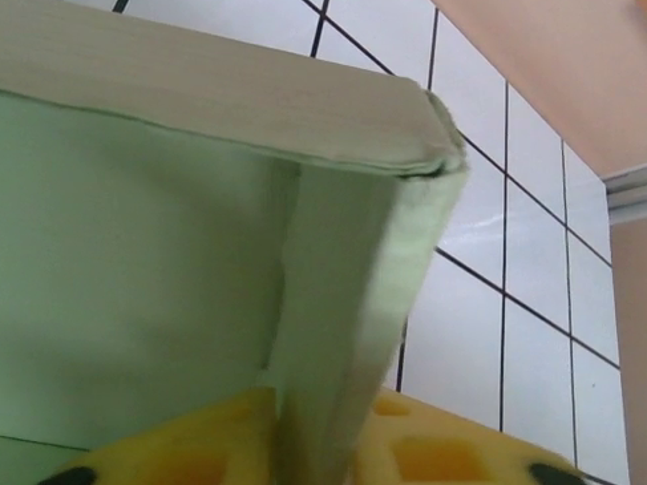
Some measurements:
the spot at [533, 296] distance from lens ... 0.405 m
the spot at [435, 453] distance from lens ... 0.073 m
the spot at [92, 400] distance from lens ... 0.150 m
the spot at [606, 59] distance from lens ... 0.460 m
